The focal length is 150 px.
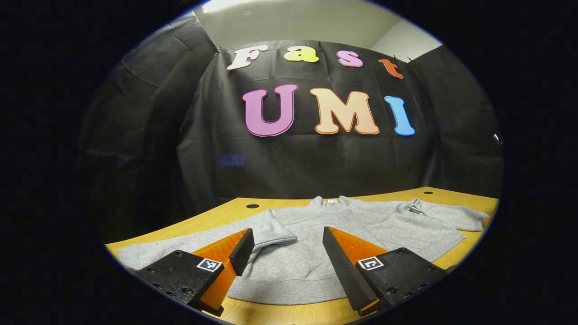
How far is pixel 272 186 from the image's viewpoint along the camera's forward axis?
683 mm

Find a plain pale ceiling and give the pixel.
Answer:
(293, 20)

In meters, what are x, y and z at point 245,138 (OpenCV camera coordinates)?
(-0.215, -0.154, 0.699)

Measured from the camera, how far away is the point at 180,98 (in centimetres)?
59.1

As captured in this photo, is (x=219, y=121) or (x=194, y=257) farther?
(x=219, y=121)

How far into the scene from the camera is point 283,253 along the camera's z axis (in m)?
0.200

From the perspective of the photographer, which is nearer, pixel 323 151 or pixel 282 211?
pixel 282 211

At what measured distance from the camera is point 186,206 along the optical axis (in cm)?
69.3

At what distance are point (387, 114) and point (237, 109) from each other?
2.680ft

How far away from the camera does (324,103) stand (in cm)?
61.5

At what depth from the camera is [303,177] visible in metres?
0.653

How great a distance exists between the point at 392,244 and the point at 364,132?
0.573 metres

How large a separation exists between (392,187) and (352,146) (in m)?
0.329

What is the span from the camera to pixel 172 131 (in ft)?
1.978

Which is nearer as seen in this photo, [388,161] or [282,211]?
[282,211]

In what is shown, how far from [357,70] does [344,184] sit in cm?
77.3

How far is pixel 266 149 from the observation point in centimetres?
68.0

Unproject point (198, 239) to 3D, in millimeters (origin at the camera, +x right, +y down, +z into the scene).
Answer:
(-189, 176, 222)
